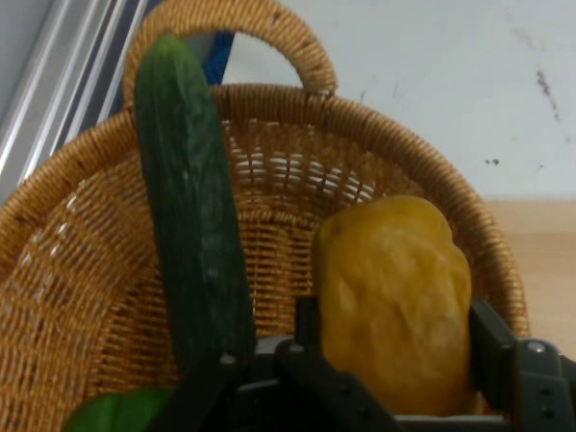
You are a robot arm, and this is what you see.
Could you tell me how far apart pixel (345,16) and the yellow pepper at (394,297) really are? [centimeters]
31.8 centimeters
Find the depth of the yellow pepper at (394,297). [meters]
0.151 meters
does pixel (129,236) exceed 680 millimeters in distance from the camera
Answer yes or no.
no
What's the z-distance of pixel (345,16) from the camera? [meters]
0.423 meters
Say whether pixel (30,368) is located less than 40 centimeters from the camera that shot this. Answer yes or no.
yes
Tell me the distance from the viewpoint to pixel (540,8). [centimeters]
39.5 centimeters
